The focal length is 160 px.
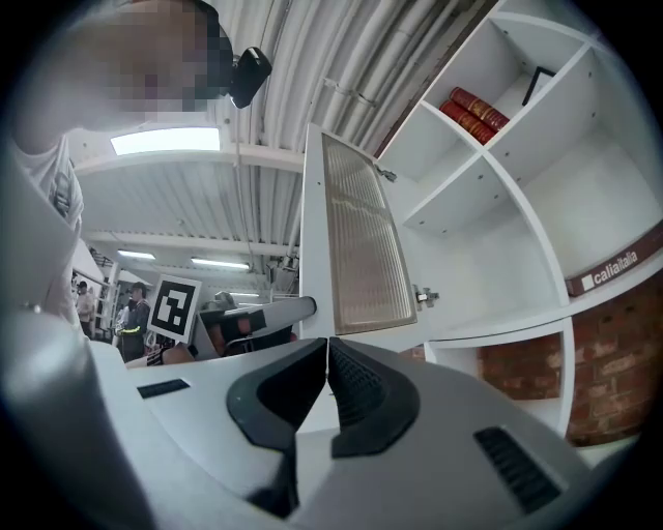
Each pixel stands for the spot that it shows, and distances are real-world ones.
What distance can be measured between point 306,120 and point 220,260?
2.913m

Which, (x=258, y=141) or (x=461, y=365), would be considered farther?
(x=258, y=141)

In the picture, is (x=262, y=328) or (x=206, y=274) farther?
(x=206, y=274)

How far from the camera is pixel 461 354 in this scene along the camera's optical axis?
0.315 meters

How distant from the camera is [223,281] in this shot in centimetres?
326.3

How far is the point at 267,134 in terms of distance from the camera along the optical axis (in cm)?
116.3

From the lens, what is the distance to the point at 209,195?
1.691 metres

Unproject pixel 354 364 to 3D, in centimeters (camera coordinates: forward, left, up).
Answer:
(7.7, -1.3, -5.6)

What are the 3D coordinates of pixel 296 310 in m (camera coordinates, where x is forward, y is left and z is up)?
(0.173, 0.039, -0.053)

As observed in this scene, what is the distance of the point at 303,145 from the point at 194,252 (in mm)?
3003

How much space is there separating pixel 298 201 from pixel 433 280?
6.560 ft

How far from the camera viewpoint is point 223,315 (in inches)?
5.54

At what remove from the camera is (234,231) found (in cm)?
247.4

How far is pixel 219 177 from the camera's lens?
4.884ft

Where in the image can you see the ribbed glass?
(362, 238)

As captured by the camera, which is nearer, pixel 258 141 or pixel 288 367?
pixel 288 367

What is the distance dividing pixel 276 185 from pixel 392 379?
6.838 feet

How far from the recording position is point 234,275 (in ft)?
10.799
